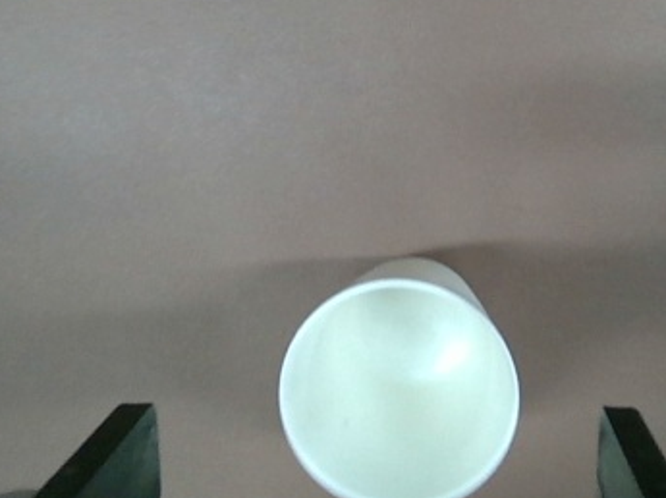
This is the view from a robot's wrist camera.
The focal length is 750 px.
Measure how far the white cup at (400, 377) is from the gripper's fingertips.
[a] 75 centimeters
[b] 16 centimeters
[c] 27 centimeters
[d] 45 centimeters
b
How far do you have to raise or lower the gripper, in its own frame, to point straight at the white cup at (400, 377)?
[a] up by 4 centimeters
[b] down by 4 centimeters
b
